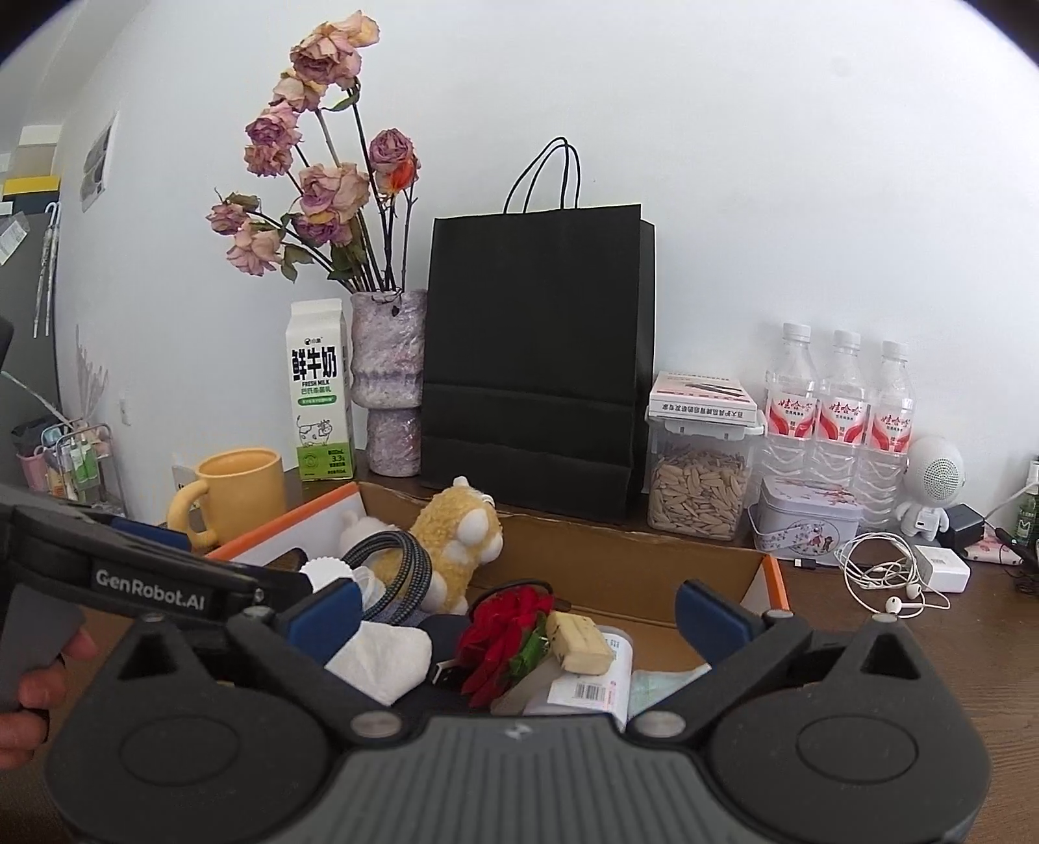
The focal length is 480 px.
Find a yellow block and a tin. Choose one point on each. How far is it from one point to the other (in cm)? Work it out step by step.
Yellow block: at (578, 640), depth ~ 19.0 cm
Tin: at (806, 520), depth ~ 40.1 cm
Difference in the image plane ~ 24.9 cm
Depth difference = 40.1 - 19.0 = 21.1 cm
Total distance = sqrt(difference in the image plane**2 + depth difference**2) = sqrt(24.9**2 + 21.1**2) = 32.6 cm
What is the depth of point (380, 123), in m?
0.60
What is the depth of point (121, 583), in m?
0.10
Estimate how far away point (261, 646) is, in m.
0.07
